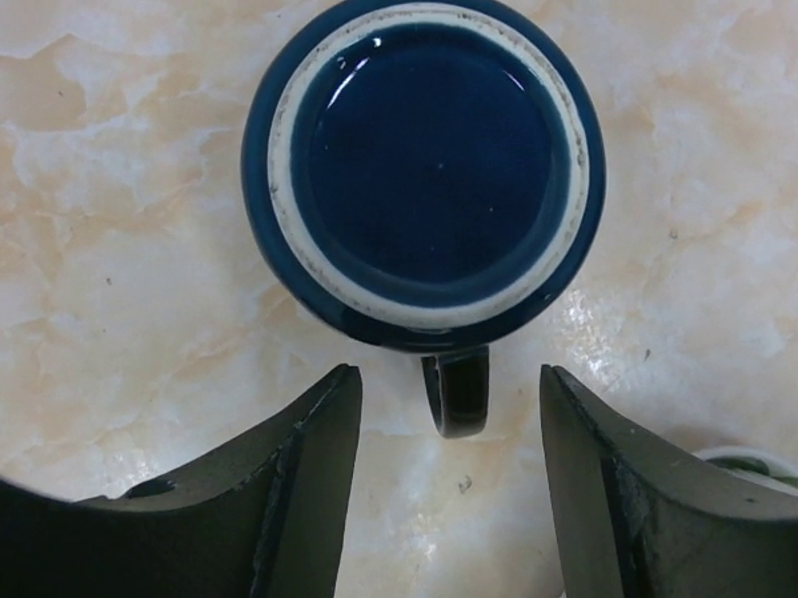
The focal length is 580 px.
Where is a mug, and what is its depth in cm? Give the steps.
Pixel: (421, 159)
Edges: (288, 43), (559, 295)
Span in the image = √((559 − 288)² + (295 − 43)²) = 370 px
Actual span ≈ 8.0 cm
Distance from the camera = focal length × actual span / span in the image = 580 × 8.0 / 370 = 12.5 cm
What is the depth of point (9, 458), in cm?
19.5
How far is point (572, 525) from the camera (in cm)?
11.0
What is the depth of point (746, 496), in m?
0.07
